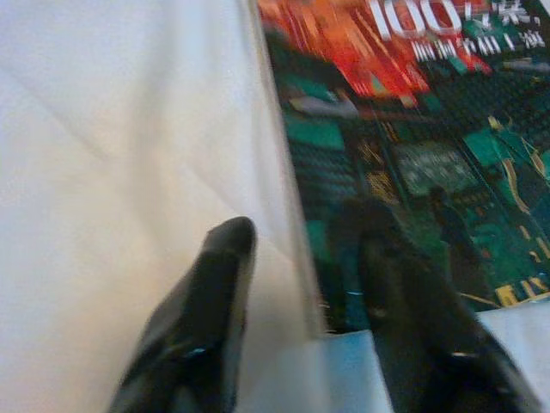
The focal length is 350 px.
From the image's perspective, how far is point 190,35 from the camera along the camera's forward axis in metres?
0.154

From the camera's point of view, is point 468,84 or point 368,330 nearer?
point 368,330

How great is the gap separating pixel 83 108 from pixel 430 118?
142mm

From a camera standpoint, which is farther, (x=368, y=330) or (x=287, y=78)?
(x=287, y=78)

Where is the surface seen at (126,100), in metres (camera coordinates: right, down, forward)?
(-0.060, -0.043, 0.139)

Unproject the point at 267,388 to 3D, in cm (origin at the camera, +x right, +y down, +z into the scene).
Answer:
(-0.3, 5.1, 10.0)

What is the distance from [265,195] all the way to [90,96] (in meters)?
0.081

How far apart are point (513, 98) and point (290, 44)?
0.341ft

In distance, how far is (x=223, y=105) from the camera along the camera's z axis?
5.60 inches

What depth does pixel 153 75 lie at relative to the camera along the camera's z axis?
145 millimetres

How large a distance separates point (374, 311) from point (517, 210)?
0.087m

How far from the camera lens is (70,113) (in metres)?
0.134

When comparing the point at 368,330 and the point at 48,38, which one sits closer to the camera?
the point at 368,330

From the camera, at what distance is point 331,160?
135 mm

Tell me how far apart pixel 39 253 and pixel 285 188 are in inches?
3.30

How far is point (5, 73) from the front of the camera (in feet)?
0.452

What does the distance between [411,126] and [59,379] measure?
0.492ft

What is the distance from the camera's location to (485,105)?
154 mm

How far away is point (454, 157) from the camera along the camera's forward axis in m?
0.141

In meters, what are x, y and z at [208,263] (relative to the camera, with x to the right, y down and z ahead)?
(-0.015, 0.011, 0.073)

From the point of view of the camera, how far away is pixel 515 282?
0.121 m
